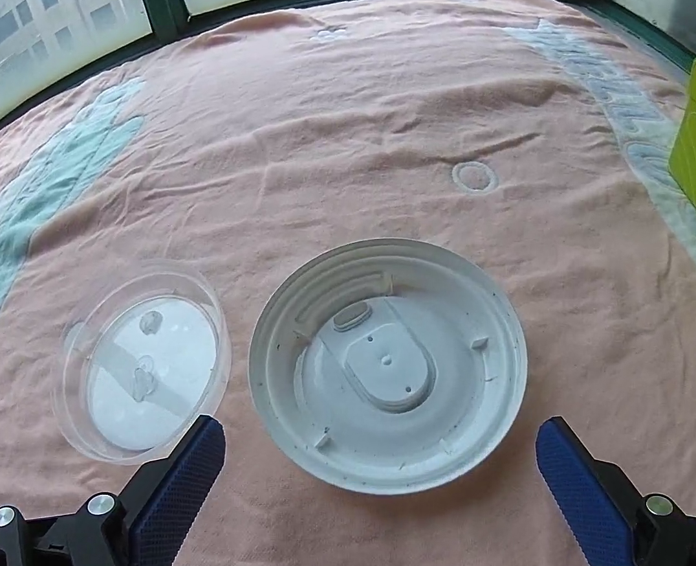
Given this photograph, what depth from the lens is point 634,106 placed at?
24.1 centimetres

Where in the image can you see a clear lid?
(145, 368)

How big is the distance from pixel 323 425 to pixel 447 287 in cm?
7.0

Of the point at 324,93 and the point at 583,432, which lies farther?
the point at 324,93

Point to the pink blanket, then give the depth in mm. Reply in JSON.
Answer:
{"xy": [377, 149], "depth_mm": 222}

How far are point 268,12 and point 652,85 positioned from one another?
435 mm

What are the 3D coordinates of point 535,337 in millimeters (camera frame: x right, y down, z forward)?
(73, 21, 143)

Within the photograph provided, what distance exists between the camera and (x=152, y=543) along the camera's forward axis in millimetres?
64

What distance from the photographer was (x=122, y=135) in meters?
0.30

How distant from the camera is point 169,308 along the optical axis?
0.18 metres

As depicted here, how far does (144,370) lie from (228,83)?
266 millimetres

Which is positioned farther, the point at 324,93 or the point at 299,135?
the point at 324,93

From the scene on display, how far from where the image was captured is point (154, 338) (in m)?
0.17

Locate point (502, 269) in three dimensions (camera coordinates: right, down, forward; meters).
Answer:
(0.067, -0.007, 0.164)

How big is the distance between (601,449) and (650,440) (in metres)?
0.02

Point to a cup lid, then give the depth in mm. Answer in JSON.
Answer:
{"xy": [389, 368], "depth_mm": 137}

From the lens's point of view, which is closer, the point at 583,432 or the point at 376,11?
the point at 583,432

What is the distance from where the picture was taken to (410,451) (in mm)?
122

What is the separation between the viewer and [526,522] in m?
0.10

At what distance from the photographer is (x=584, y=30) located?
348 millimetres
